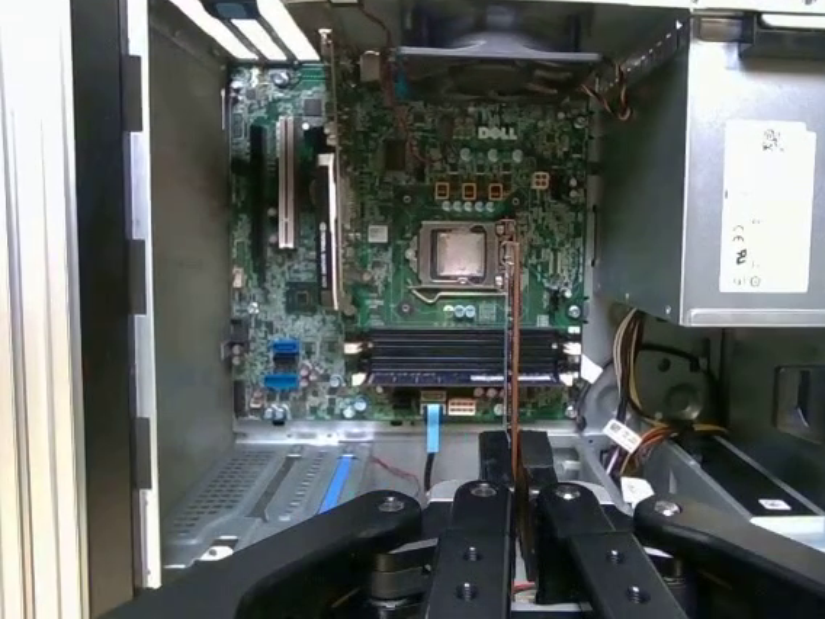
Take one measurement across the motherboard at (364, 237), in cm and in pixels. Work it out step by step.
Actual size ≈ 24.4 cm
Endpoints: (231, 236), (584, 240)
Size in the image = sqrt((584 - 231)^2 + (240 - 236)^2) = 353 px
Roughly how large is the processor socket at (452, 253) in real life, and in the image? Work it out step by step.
Actual size ≈ 5.5 cm
Endpoints: (417, 253), (497, 255)
Size in the image = sqrt((497 - 417)^2 + (255 - 253)^2) = 80 px
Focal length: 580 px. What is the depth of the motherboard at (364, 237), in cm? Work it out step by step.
Depth = focal length * actual size / size in the image = 580 * 24.4 / 353 = 40.1 cm
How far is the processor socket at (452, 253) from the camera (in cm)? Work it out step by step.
Depth = focal length * actual size / size in the image = 580 * 5.5 / 80 = 39.9 cm
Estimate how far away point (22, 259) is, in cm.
40.2
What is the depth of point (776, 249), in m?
0.264
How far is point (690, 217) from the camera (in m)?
0.262
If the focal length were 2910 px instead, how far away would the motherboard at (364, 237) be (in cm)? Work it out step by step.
Depth = focal length * actual size / size in the image = 2910 * 24.4 / 353 = 201.1 cm
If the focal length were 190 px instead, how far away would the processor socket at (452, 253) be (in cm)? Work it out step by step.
Depth = focal length * actual size / size in the image = 190 * 5.5 / 80 = 13.1 cm
